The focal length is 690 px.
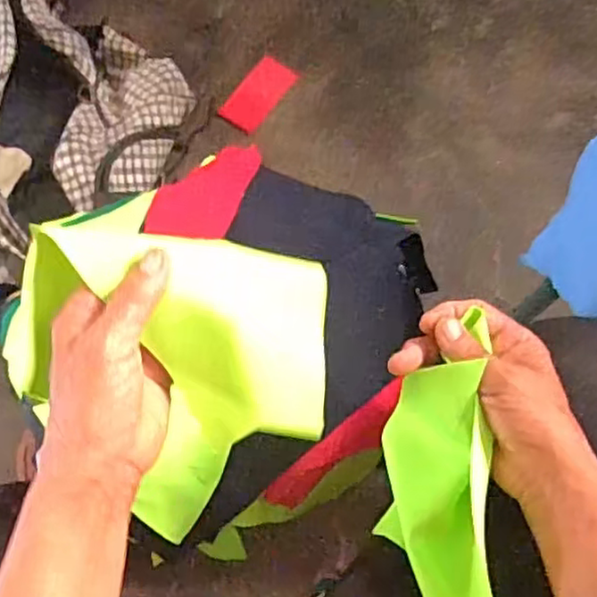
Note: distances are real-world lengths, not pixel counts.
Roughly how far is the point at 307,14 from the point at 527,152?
41.5cm

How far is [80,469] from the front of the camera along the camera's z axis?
312 millimetres

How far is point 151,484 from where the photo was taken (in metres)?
0.555

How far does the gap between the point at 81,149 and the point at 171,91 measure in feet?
0.556

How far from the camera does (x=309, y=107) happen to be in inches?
42.52

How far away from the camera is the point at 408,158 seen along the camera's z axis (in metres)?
1.068

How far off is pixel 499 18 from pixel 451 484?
947 millimetres

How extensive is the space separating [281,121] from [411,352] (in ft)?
2.355

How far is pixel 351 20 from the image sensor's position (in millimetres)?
1155

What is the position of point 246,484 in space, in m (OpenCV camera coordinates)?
(-0.043, 0.154, 0.554)

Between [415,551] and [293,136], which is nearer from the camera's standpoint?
[415,551]

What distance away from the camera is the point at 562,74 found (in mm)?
1098

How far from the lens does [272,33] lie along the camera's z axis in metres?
1.139

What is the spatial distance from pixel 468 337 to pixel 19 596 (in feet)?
0.930

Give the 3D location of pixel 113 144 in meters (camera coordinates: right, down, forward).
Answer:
(-0.251, -0.207, 0.948)

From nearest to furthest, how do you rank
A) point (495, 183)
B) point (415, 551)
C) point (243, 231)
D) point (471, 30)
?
point (415, 551) < point (243, 231) < point (495, 183) < point (471, 30)

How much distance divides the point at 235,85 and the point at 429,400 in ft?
2.629

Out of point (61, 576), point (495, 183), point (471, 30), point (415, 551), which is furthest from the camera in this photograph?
point (471, 30)

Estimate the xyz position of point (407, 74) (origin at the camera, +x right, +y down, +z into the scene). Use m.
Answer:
(0.169, -0.346, 1.122)

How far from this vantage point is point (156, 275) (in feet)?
1.112

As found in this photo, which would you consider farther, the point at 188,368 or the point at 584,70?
the point at 584,70

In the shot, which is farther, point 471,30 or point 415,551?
point 471,30

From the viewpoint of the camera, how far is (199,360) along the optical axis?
0.357 metres
